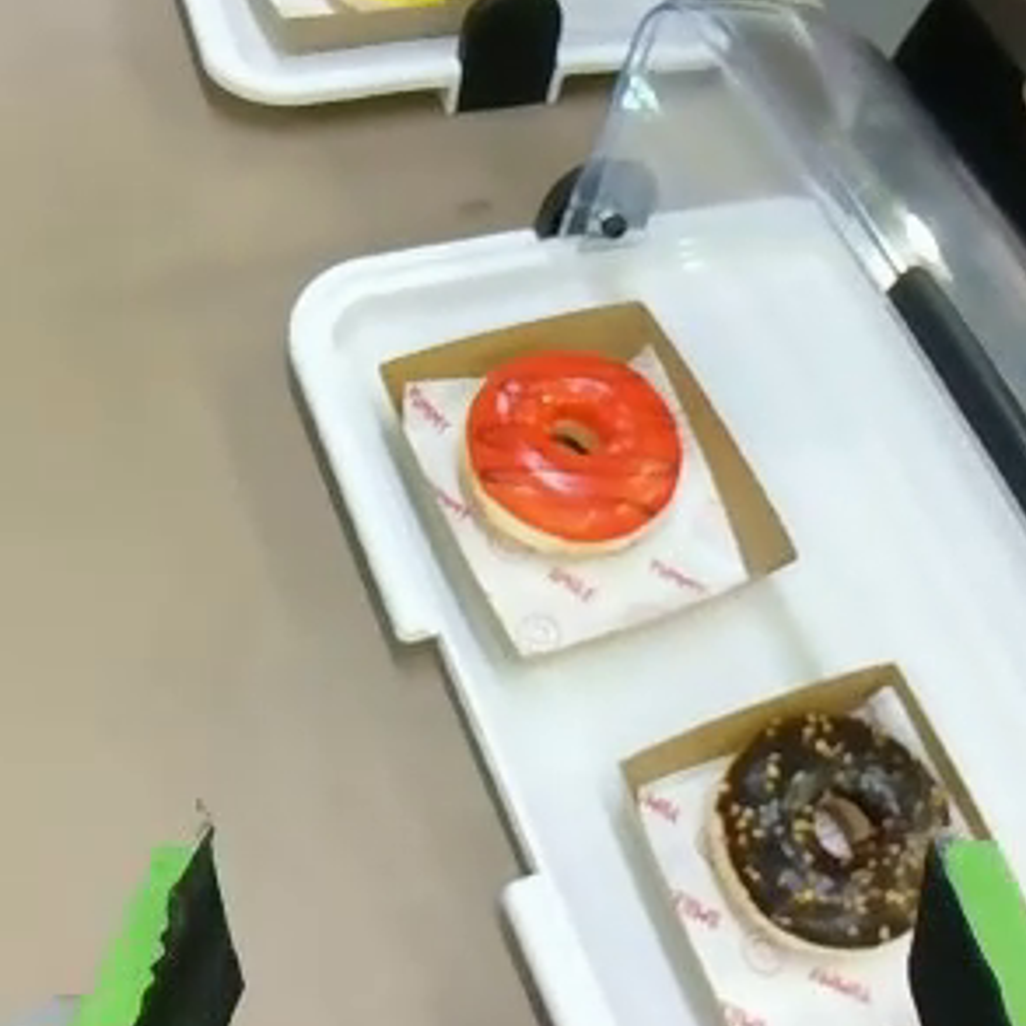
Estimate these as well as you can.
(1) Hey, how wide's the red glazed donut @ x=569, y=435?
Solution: Somewhere near 0.087m.
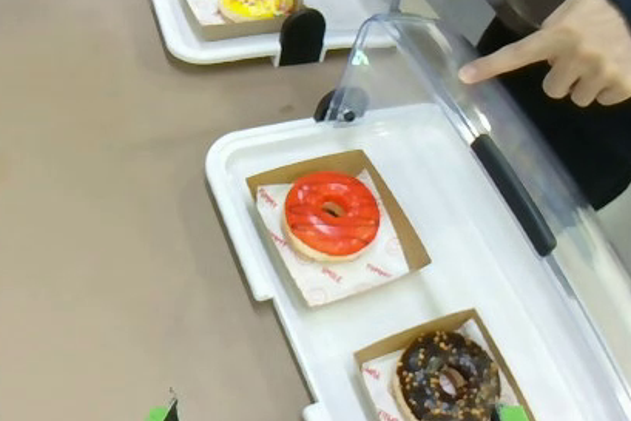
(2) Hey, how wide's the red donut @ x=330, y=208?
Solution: Somewhere near 0.086m.
